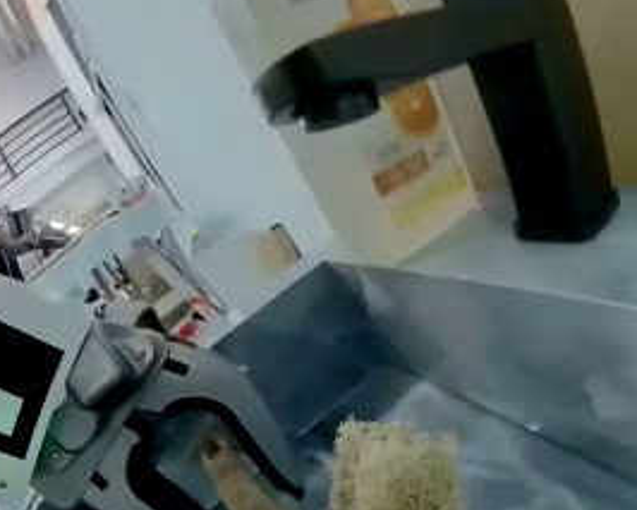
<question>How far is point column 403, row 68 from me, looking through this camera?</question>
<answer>Somewhere near 9.7 cm.</answer>
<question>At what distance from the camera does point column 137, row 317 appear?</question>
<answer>Looks like 21.0 cm.</answer>
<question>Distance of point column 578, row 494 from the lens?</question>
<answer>Somewhere near 14.5 cm.</answer>
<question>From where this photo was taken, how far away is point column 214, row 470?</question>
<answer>Close to 25.4 cm.</answer>
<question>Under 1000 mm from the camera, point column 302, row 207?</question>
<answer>yes</answer>
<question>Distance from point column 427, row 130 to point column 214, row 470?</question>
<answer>Around 29.3 cm, point to point.</answer>
